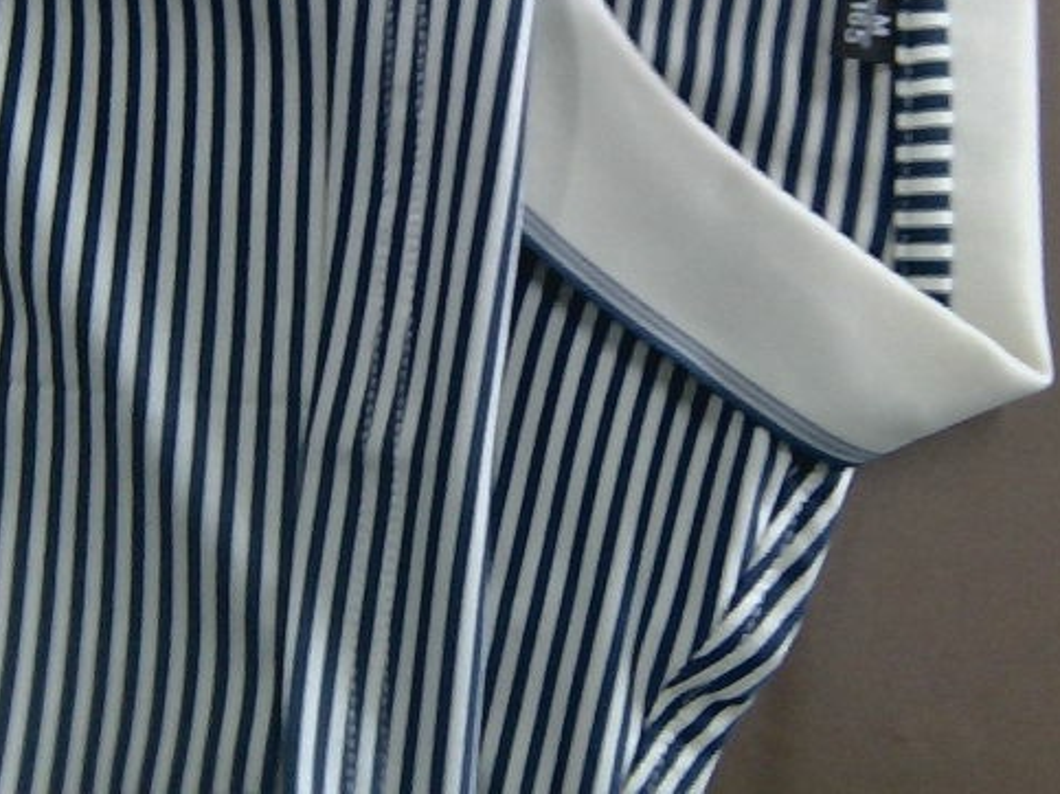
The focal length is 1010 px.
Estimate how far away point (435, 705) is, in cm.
20.4
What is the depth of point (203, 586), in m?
0.21
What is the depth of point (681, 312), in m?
0.21
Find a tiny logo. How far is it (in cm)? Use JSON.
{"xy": [865, 14], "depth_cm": 20.7}
